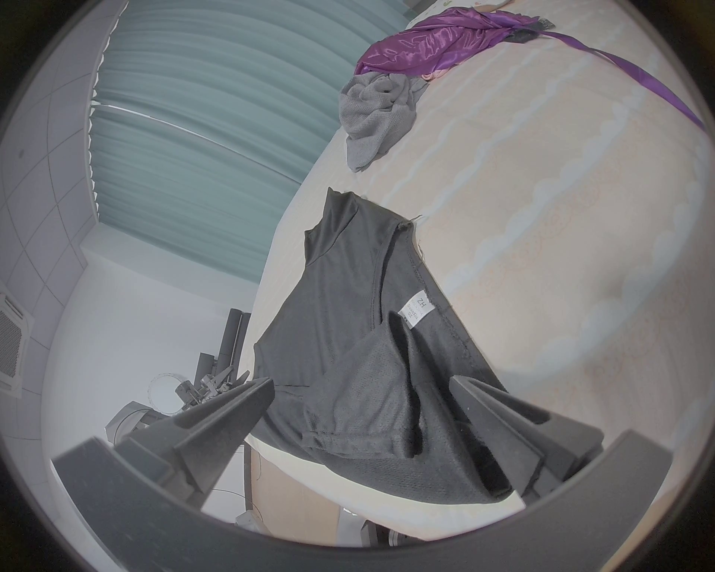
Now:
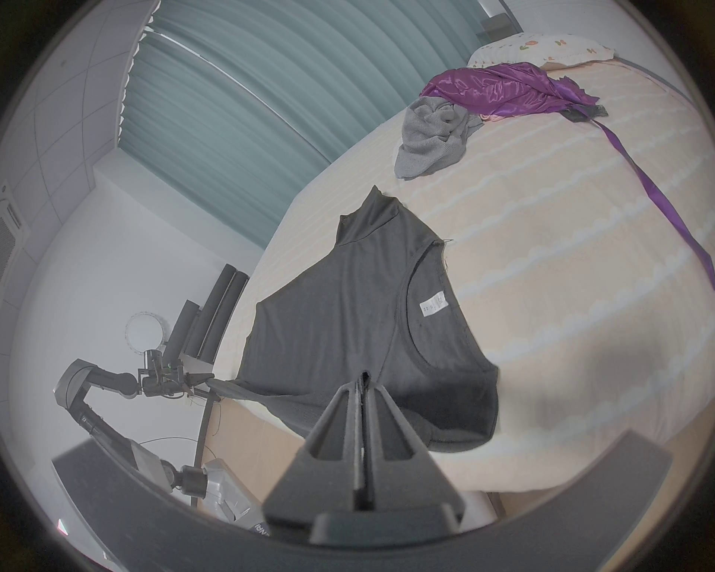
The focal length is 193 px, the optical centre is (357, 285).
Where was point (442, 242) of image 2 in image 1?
[411, 224]
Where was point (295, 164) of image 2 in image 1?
[269, 194]
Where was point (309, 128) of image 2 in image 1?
[272, 155]
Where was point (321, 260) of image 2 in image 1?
[296, 285]
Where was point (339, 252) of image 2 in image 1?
[310, 272]
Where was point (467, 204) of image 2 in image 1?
[430, 167]
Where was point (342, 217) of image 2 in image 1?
[307, 232]
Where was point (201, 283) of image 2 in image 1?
[211, 334]
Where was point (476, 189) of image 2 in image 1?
[436, 147]
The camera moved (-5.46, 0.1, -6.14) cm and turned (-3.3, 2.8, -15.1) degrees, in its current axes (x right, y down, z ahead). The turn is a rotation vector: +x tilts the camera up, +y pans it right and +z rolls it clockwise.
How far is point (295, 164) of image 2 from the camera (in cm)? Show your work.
In image 1: (269, 194)
Lens distortion: too large to triangulate
Depth by eye ≈ 157.1 cm
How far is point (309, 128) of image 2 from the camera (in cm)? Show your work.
In image 1: (272, 155)
Lens distortion: too large to triangulate
Depth by eye ≈ 128.2 cm
